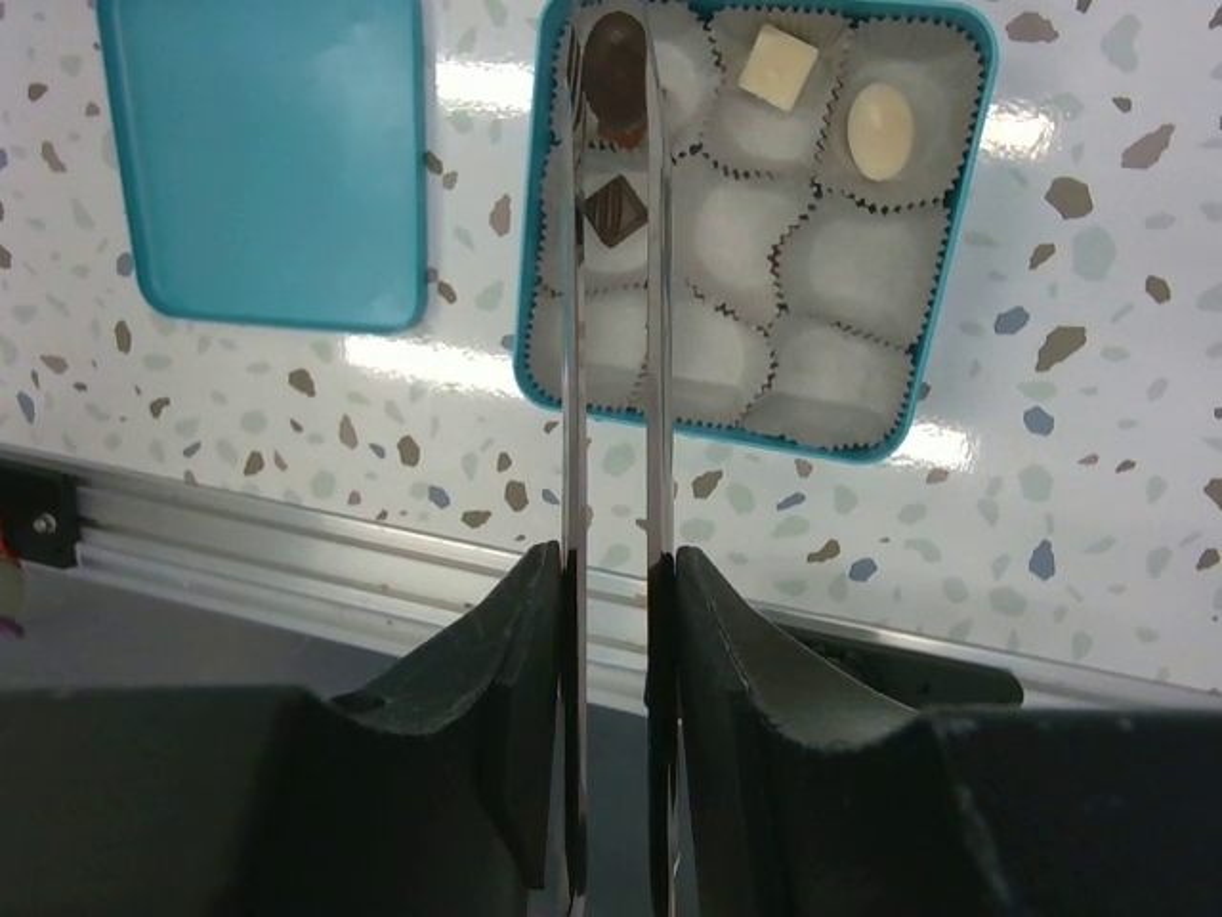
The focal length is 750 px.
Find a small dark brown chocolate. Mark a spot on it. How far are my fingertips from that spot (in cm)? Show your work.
Where the fingertips would meet: at (619, 560), depth ~ 14.9 cm
Small dark brown chocolate: at (617, 211), depth ~ 36.7 cm
Forward = object depth - fingertip depth = 36.7 - 14.9 = 21.8 cm
Right of the fingertips ~ -0.3 cm
Down from the fingertips ~ -14.4 cm
Straight-line distance = sqrt(forward**2 + right**2 + down**2) = sqrt(21.8**2 + (-0.3)**2 + (-14.4)**2) = 26.1 cm
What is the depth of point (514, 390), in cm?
41.9
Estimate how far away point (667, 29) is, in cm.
34.1
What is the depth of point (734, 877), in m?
0.07
